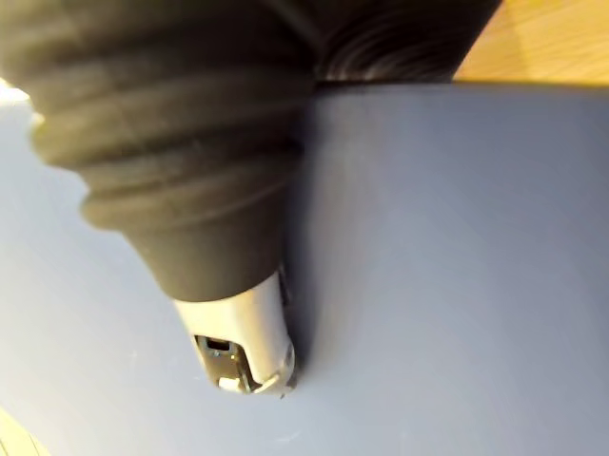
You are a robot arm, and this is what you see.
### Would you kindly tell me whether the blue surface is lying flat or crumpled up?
The blue surface is flat.

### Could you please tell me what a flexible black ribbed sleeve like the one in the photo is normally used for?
Covering and protecting moving parts

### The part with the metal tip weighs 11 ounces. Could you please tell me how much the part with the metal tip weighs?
The part with the metal tip weighs 11 ounces.

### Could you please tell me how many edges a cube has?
Twelve edges

### Quick sanity check: pixel (422, 18) more than 20 centimeters out from the camera? True or false?
false

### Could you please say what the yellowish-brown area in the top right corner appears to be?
It appears to be a wooden surface.

